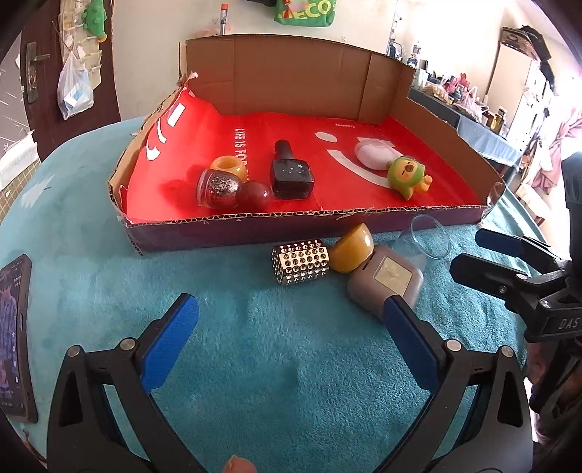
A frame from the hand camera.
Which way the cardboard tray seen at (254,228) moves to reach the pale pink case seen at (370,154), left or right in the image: right.
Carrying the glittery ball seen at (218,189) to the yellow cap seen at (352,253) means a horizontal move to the right in the frame.
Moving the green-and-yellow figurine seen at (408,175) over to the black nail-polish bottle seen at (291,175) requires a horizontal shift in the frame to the left.
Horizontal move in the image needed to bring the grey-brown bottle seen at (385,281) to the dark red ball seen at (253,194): left.
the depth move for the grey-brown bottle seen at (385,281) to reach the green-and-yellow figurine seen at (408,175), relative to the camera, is farther
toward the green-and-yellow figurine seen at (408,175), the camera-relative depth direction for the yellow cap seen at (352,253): farther
